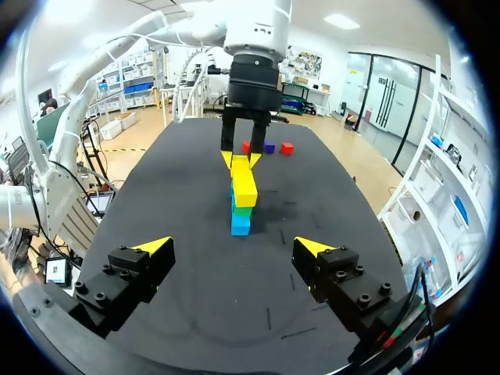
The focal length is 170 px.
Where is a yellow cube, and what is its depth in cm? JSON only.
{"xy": [244, 183], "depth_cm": 26.1}
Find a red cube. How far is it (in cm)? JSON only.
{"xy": [287, 148], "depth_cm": 51.0}
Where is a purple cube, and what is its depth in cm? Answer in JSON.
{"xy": [269, 146], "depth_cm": 50.7}
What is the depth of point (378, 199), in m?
1.553
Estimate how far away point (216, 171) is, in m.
0.425
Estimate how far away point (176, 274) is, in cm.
21.7
